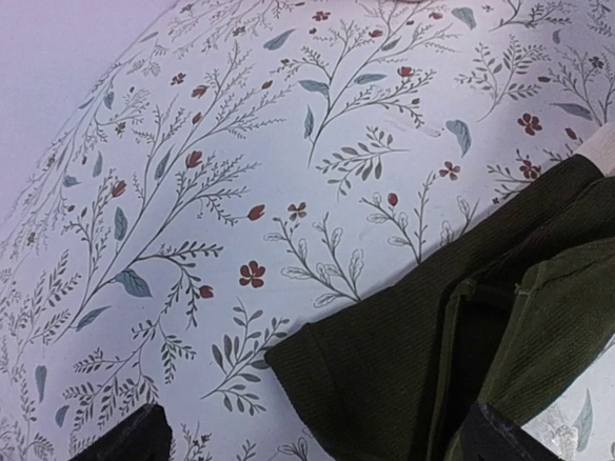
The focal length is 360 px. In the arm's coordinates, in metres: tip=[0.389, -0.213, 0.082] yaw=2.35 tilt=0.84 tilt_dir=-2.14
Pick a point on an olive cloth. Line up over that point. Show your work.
Olive cloth: pixel (358, 373)
Spot straight below the gripper: (352, 408)
Gap right in the image ≈ 0.003 m
Gap up in the image ≈ 0.018 m
Image right, in the arm's axes = (cos(yaw), sin(yaw)) = (cos(2.35), sin(2.35)) = (-0.703, 0.711)
Image up, in the arm's axes = (-sin(yaw), cos(yaw)) = (-0.711, -0.703)
Move = gap right × image right + gap up × image up = 0.003 × (-0.703, 0.711) + 0.018 × (-0.711, -0.703) = (-0.015, -0.011) m
Goal = tip + move = (0.389, -0.213) + (-0.015, -0.011) = (0.374, -0.224) m
Length of the move = √((-0.015)² + (-0.011)²) = 0.019 m
Lined up before moving (within 0.02 m)? 0.019 < 0.02, so yes
